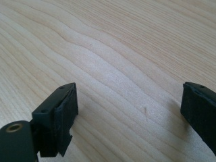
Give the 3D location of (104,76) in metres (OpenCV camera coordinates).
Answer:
(-0.003, -0.004, 0.119)

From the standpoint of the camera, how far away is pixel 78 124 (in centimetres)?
10.1

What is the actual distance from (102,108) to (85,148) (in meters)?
0.028

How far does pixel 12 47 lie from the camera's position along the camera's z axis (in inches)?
5.44

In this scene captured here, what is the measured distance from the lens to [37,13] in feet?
0.530

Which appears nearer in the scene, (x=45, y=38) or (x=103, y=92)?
(x=103, y=92)

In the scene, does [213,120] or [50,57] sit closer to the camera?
[213,120]

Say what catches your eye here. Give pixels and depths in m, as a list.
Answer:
- table [125, 51]: 0.131 m

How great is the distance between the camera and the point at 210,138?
64 millimetres

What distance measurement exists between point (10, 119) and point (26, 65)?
4.6cm

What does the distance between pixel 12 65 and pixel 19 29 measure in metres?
0.043

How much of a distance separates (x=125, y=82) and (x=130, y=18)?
0.253 feet

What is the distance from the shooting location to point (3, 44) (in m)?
0.141

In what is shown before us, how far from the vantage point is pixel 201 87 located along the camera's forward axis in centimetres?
7.6

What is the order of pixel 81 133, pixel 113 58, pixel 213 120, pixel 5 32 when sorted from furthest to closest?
pixel 5 32 > pixel 113 58 > pixel 81 133 > pixel 213 120

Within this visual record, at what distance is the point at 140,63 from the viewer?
0.124 metres

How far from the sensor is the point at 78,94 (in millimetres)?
112

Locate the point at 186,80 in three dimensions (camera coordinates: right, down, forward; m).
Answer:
(0.063, -0.001, 0.114)
